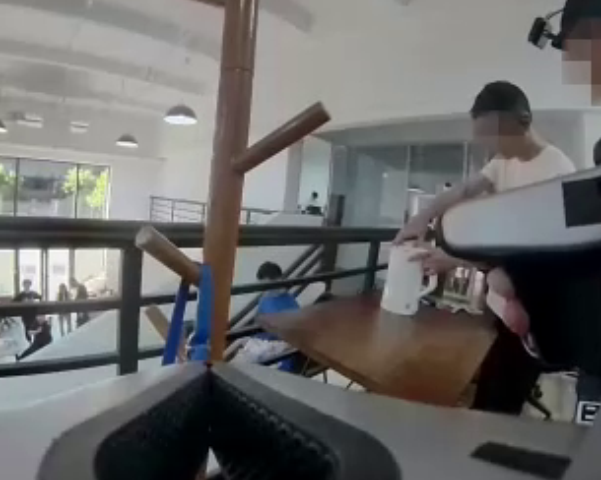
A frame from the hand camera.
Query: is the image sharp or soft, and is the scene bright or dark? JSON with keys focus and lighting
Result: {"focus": "soft", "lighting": "bright"}
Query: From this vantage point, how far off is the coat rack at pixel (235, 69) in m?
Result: Approximately 0.24 metres
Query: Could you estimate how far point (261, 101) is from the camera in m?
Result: Approximately 4.72 metres
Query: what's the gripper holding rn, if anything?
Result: Nothing that I can see
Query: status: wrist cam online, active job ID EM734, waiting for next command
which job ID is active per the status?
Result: EM734
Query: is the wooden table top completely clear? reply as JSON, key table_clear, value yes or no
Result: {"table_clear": "no"}
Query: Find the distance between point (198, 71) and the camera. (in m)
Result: Approximately 4.80 metres
